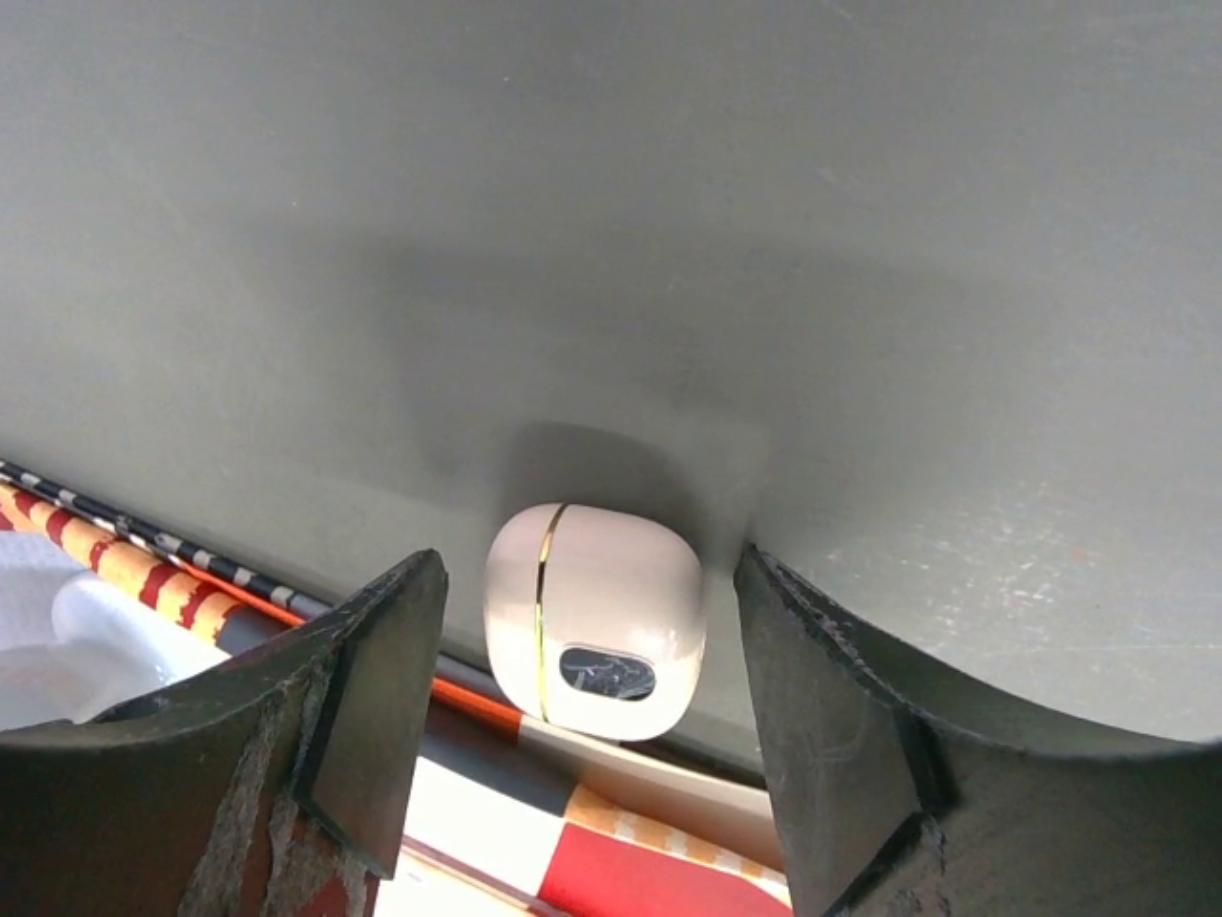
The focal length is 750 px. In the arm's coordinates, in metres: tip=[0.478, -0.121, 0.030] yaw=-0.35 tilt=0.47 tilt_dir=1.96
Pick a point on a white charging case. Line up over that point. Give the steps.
White charging case: pixel (592, 591)
Spot straight below the gripper: (591, 566)
Gap right in the picture ≈ 0.005 m
Gap up in the picture ≈ 0.004 m
Picture right, in the arm's axes = (cos(yaw), sin(yaw)) = (cos(-0.35), sin(-0.35)) = (0.939, -0.343)
Picture up, in the arm's axes = (-sin(yaw), cos(yaw)) = (0.343, 0.939)
Move = gap right × picture right + gap up × picture up = 0.005 × (0.939, -0.343) + 0.004 × (0.343, 0.939) = (0.006, 0.002) m
New position = tip + move = (0.478, -0.121) + (0.006, 0.002) = (0.484, -0.119) m
Length of the move = √(0.006² + 0.002²) = 0.006 m
Lined up before the move (within 0.02 m)? 0.006 < 0.02, so yes
